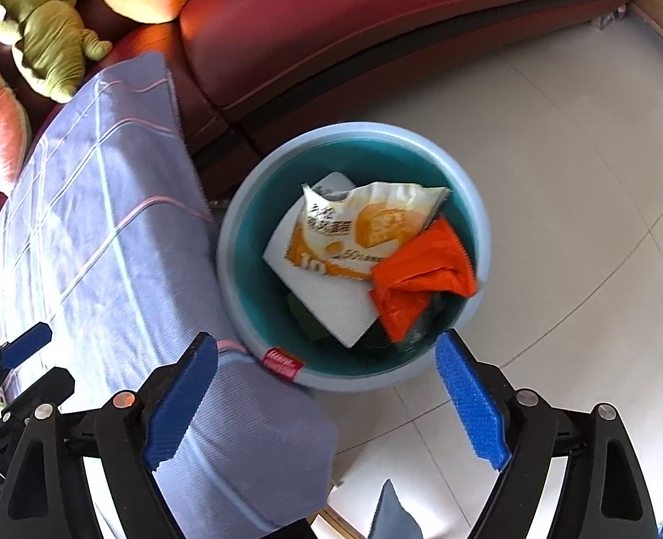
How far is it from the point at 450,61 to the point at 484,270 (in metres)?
0.63

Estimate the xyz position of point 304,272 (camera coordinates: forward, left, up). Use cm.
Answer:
(28.7, 2.5, -0.3)

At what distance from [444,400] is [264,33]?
76.7 cm

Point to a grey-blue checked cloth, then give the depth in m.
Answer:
(92,230), 0.256 m

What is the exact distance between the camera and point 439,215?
0.28 metres

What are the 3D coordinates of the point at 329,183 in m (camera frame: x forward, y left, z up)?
(0.326, 0.002, 0.091)

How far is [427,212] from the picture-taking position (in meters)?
0.25

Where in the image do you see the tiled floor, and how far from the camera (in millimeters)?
[587, 179], 585 millimeters

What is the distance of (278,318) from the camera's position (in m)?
0.32

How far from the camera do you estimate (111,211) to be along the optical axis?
9.95 inches

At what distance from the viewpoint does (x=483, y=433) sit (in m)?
0.07

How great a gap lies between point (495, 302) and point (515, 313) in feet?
0.17

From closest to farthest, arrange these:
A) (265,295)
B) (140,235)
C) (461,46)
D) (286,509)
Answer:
(286,509), (140,235), (265,295), (461,46)

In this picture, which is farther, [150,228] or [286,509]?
[150,228]

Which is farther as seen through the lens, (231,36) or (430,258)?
(231,36)

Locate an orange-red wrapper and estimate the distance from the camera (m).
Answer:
(421, 281), 0.231 m

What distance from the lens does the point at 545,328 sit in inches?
21.92

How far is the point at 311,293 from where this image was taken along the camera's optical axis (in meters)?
0.28

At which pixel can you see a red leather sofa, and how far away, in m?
[383,0], 0.381 m

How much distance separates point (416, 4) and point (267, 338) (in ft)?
1.91

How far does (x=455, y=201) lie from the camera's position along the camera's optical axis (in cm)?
25.2
